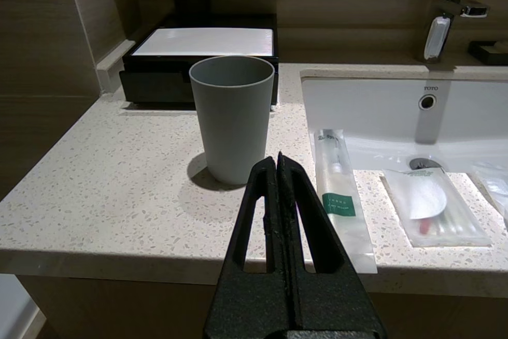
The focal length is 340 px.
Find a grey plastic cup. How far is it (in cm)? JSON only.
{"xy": [233, 78], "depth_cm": 34.3}
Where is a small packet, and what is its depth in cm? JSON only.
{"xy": [440, 224], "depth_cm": 30.0}
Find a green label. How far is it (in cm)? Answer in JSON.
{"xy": [337, 202], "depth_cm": 31.4}
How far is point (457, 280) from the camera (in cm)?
27.4
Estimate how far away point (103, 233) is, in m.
0.300
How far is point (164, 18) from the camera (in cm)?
63.4
